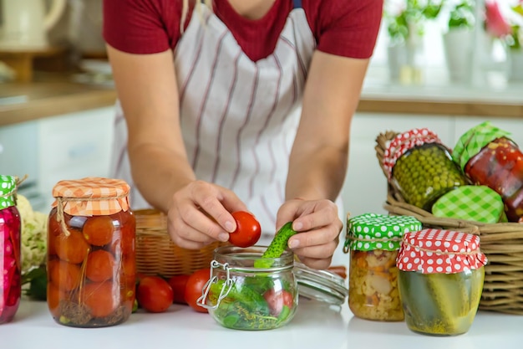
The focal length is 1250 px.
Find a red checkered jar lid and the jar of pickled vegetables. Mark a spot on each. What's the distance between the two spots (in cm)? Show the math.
Red checkered jar lid: pixel (439, 252), depth ~ 144.6 cm
Jar of pickled vegetables: pixel (90, 253), depth ~ 146.2 cm
Difference in the image plane ~ 40.5 cm
Depth difference = 146.2 - 144.6 = 1.6 cm
Total distance = sqrt(difference in the image plane**2 + depth difference**2) = sqrt(40.5**2 + 1.6**2) = 40.5 cm
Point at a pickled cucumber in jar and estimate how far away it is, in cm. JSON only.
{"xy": [440, 280], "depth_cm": 144.7}
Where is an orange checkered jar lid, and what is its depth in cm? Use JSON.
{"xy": [91, 196], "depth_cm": 145.4}
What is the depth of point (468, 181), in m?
1.633
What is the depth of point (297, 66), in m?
2.061
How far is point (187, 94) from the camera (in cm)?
209.6
